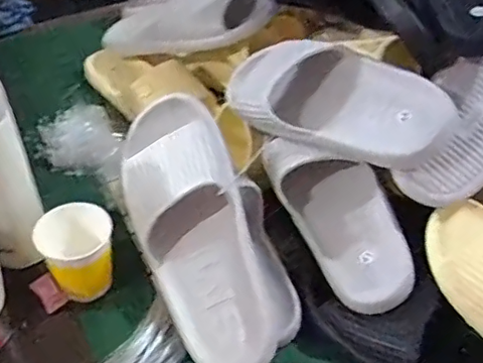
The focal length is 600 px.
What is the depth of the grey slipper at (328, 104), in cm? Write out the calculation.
Edge pixels: (235, 70), (447, 136)
Physical span across the line of sight: about 22.3 cm
Span in the image = sqrt((447 - 235)^2 + (136 - 70)^2) = 222 px
Distance from the camera = focal length * physical span / span in the image = 600 * 22.3 / 222 = 60.3 cm
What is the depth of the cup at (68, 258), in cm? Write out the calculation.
Edge pixels: (74, 201), (75, 301)
Physical span across the line of sight: about 9.9 cm
Span in the image = sqrt((75 - 74)^2 + (301 - 201)^2) = 100 px
Distance from the camera = focal length * physical span / span in the image = 600 * 9.9 / 100 = 59.4 cm
